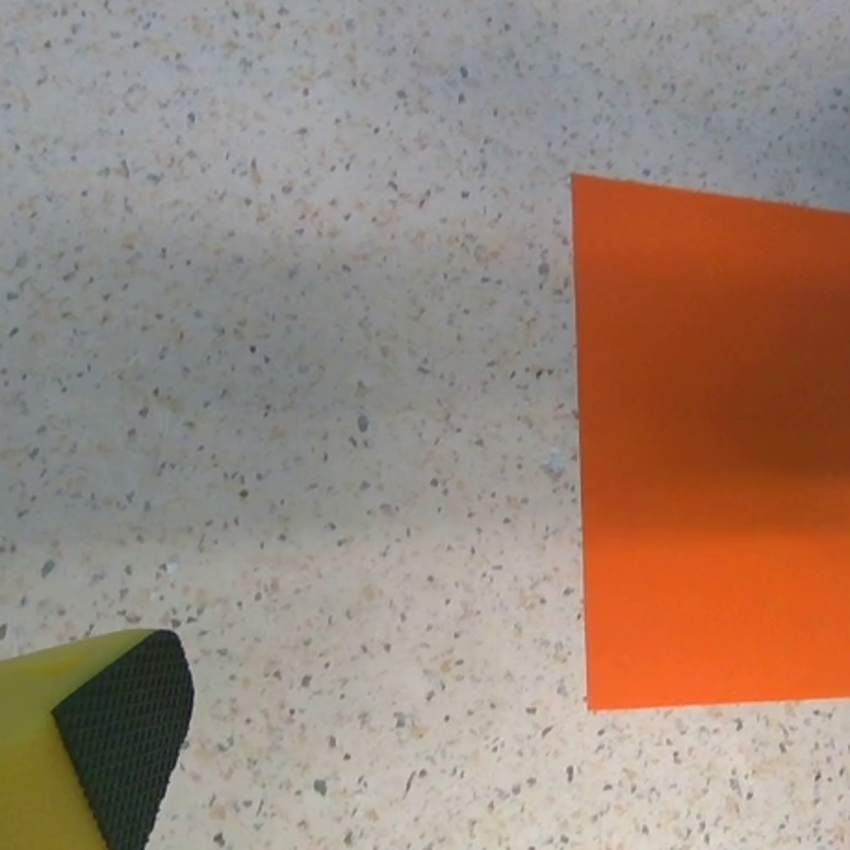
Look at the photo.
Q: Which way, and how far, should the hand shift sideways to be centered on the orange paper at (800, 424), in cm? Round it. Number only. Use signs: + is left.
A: -10
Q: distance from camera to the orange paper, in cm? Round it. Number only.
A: 27
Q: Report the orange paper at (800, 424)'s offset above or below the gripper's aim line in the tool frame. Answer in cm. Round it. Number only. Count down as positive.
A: 6
